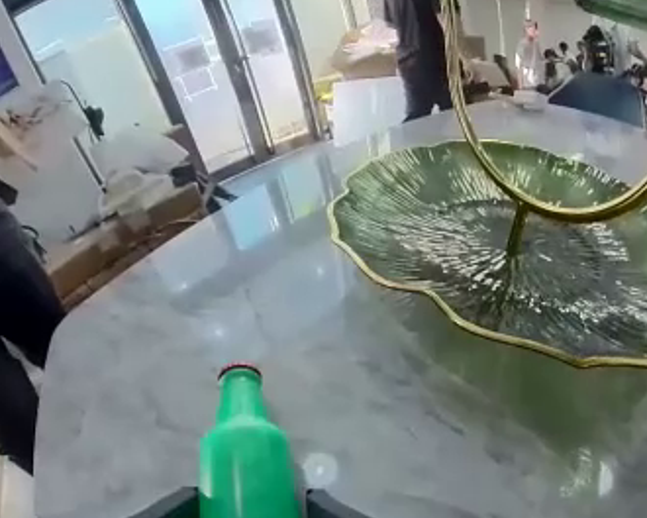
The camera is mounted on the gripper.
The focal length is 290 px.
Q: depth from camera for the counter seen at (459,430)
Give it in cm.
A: Around 10.7 centimetres.
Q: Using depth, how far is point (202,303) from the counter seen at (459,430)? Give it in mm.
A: Around 181 millimetres.
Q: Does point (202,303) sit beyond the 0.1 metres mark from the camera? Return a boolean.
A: True
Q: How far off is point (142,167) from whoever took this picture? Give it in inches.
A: Around 67.6 inches.
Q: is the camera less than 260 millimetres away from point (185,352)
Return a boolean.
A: True
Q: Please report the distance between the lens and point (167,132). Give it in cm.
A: Around 228.7 centimetres.
